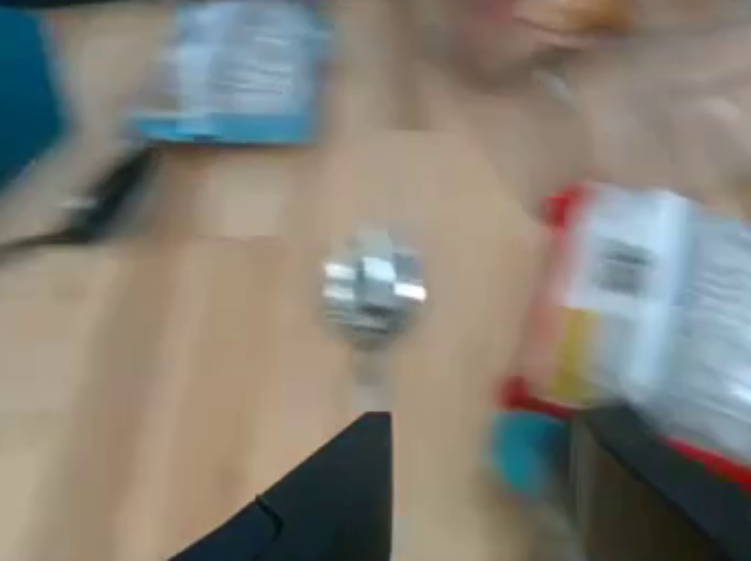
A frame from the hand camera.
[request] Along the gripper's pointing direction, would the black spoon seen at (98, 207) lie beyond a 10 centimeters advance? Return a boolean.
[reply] True
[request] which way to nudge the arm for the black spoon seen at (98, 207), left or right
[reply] Left
